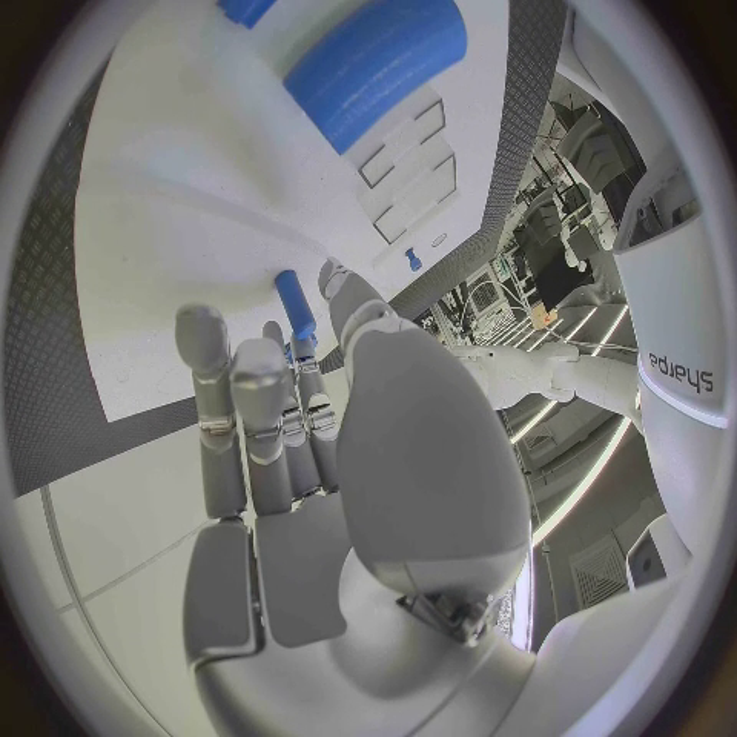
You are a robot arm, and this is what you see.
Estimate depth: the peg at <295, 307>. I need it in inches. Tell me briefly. Looking through the camera, the peg at <295, 307> is about 5.1 inches away.
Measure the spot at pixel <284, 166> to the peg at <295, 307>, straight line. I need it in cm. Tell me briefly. From the spot at pixel <284, 166> to the peg at <295, 307> it is 7.0 centimeters.
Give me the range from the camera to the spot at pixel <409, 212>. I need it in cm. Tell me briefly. The spot at pixel <409, 212> has a depth from the camera of 15.2 centimeters.
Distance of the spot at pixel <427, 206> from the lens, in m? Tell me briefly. The depth of the spot at pixel <427, 206> is 0.155 meters.
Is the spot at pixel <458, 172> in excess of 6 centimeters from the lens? Yes
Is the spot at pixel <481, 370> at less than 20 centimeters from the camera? No
